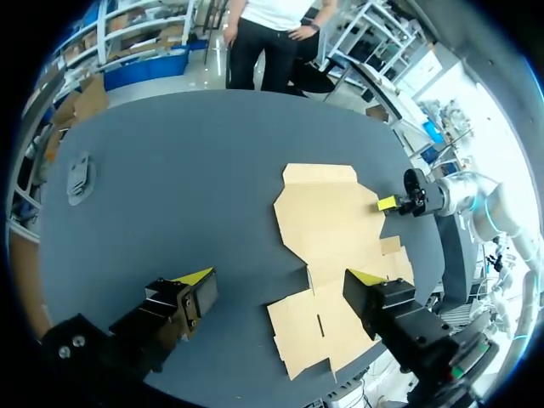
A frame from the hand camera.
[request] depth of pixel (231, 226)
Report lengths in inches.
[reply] approx. 10.0 in
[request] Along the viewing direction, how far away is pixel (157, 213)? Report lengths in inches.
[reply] approx. 8.6 in
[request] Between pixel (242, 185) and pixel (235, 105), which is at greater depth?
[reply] pixel (235, 105)
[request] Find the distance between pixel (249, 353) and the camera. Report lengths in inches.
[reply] approx. 7.6 in
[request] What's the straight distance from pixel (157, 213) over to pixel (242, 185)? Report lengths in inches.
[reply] approx. 5.6 in
